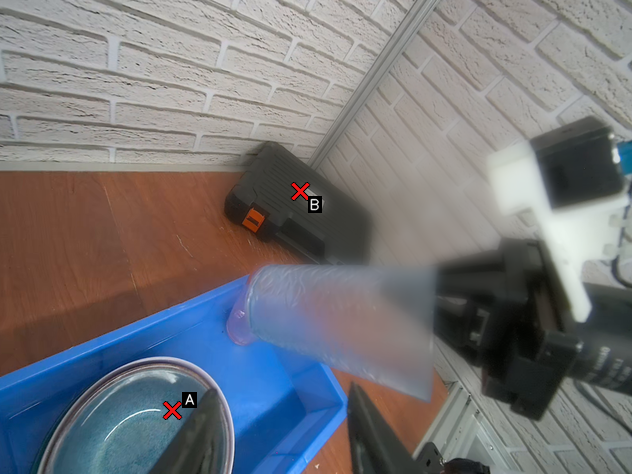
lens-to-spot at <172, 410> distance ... 27.2 centimetres
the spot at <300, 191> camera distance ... 67.4 centimetres
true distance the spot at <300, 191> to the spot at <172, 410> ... 50.6 centimetres
